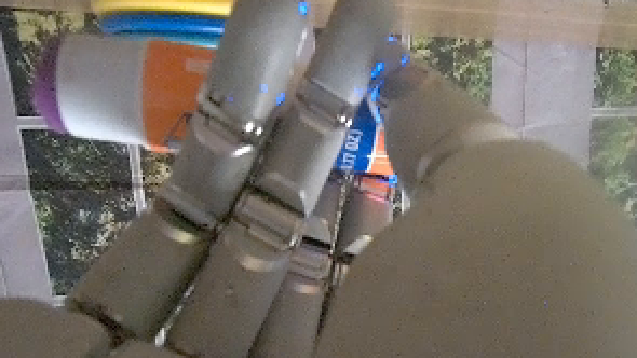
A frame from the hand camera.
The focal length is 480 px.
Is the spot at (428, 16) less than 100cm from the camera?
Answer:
yes
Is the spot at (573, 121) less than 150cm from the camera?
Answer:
yes
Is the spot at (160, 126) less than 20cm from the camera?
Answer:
yes
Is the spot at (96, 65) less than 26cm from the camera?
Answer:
yes
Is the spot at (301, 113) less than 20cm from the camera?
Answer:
yes
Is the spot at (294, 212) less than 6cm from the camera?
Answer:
no
